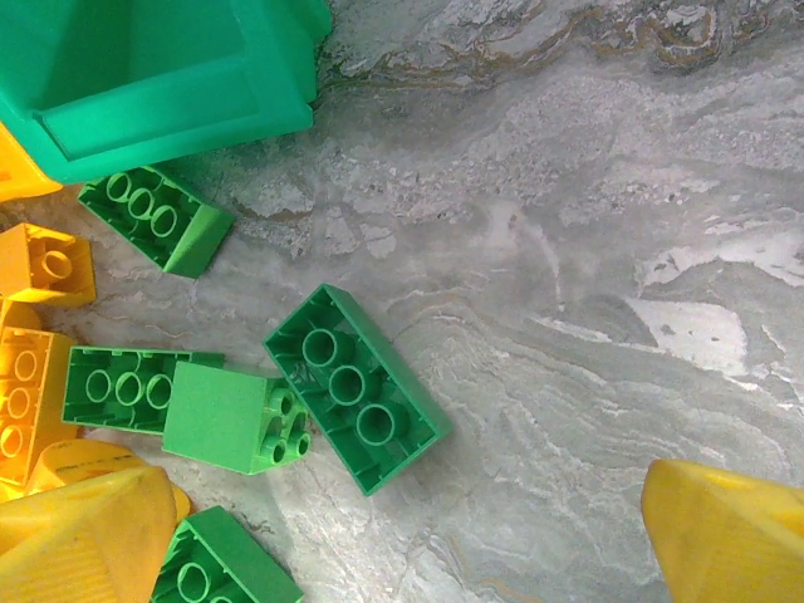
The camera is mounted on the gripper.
Query: Taking horizontal pixel position as a number rising toward the right, does the small green block located at <239, 421> score lower than the green lego located at <378, 415>?
Result: yes
Query: If this photo were mirrored left-to-right, would the green lego located at <378, 415> appear on the left or right of the small green block located at <239, 421>?
Result: left
